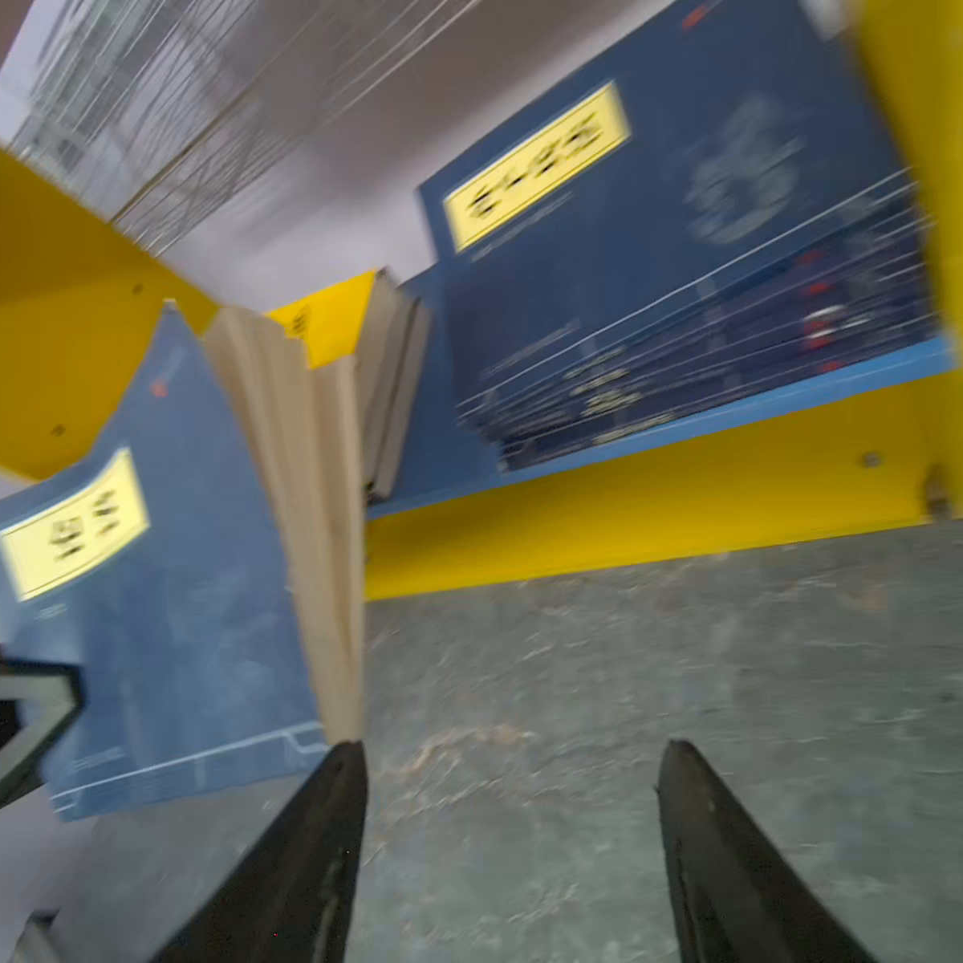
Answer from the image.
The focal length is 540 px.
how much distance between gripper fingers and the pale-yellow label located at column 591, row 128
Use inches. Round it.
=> 9 inches.
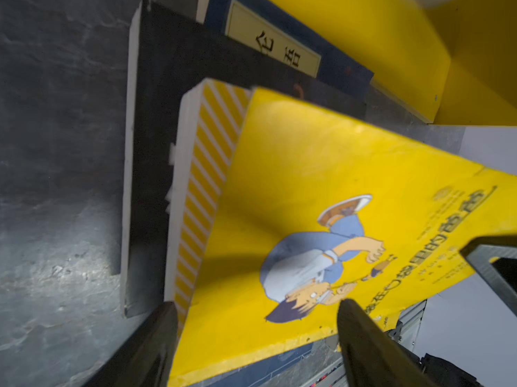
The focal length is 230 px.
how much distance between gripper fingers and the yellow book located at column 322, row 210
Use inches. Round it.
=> 2 inches.
